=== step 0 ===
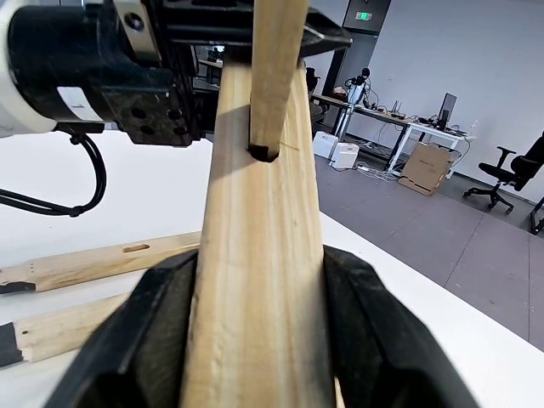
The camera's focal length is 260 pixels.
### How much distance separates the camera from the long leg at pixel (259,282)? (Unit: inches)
3.1

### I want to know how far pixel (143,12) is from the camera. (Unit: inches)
4.0

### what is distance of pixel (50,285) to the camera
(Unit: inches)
10.3

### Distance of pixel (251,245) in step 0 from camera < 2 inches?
no

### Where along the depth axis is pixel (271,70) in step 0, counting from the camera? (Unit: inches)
2.8

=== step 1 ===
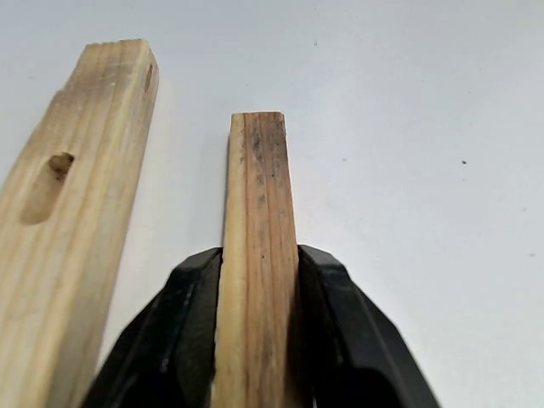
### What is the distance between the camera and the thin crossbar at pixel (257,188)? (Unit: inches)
4.1

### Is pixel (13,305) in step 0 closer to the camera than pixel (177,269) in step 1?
no

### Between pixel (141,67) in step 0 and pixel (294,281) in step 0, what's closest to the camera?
pixel (294,281) in step 0

